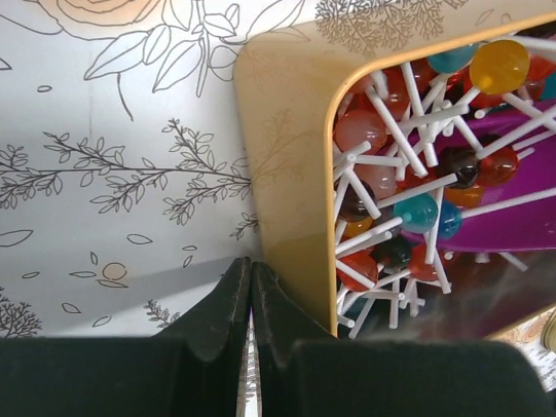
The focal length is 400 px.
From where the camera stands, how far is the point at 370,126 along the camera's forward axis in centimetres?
12.3

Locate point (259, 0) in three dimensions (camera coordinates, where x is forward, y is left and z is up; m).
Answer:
(0.110, 0.005, 0.056)

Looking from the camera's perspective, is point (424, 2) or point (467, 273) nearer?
point (424, 2)

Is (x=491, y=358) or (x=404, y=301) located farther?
(x=404, y=301)

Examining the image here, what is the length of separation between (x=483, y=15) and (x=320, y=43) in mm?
44

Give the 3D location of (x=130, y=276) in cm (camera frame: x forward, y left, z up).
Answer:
(13.3, 5.0, -2.3)

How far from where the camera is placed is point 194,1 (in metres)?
0.103

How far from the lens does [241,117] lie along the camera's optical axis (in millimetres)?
121

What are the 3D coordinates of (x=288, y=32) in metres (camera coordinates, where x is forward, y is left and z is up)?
(0.111, -0.003, 0.048)

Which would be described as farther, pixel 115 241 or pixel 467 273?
pixel 467 273

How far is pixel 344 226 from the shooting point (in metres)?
0.142

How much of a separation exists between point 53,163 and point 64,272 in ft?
0.120

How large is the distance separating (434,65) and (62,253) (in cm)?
12.4

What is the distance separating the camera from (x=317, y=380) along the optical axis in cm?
3.1

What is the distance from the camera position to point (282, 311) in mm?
94

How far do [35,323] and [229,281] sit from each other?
0.223 feet

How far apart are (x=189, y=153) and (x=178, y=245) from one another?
33 millimetres

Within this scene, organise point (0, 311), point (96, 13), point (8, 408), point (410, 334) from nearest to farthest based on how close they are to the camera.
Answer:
point (8, 408) < point (96, 13) < point (0, 311) < point (410, 334)

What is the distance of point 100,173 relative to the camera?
11.2 centimetres

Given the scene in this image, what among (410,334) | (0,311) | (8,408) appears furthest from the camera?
(410,334)

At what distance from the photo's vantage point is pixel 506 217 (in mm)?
170

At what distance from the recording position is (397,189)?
5.56 inches

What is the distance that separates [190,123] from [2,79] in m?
0.048
